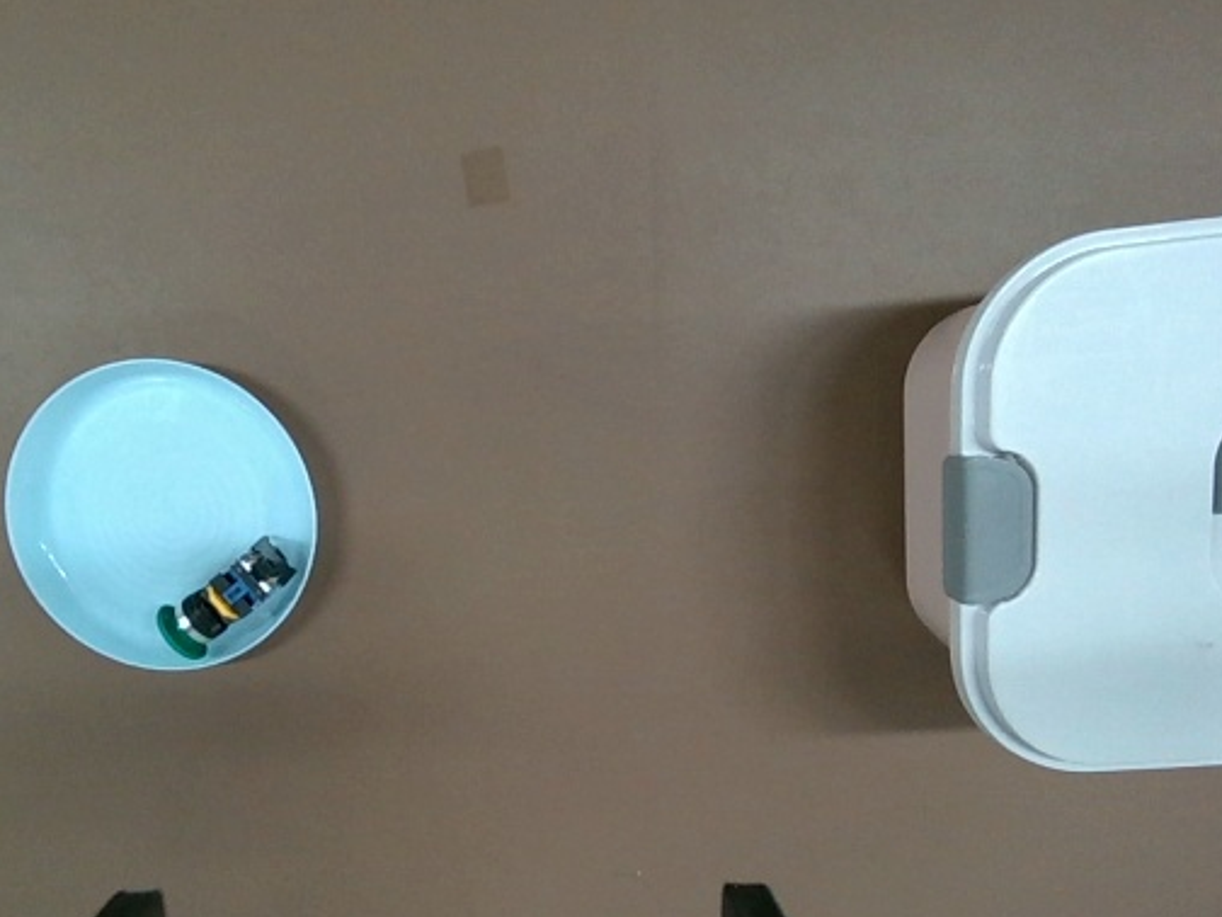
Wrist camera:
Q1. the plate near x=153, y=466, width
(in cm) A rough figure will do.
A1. around 19 centimeters

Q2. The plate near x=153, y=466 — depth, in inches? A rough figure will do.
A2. around 22 inches

